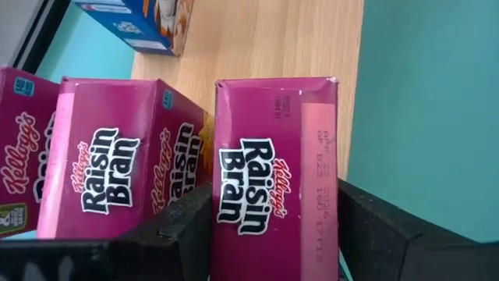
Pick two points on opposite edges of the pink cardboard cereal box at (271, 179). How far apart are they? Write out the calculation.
True size ≈ 3.9 cm
Opposite edges: (214, 179), (336, 179)
Size in the image = 336 - 214 = 122 px
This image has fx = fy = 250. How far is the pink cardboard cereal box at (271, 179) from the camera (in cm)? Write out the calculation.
Depth = focal length × true size / size in the image = 250 × 3.9 / 122 = 8.0 cm
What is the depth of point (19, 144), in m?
0.110
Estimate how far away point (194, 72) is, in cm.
21.9
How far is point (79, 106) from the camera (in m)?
0.091
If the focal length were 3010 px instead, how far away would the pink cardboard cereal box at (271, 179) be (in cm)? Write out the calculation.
Depth = focal length × true size / size in the image = 3010 × 3.9 / 122 = 96.2 cm
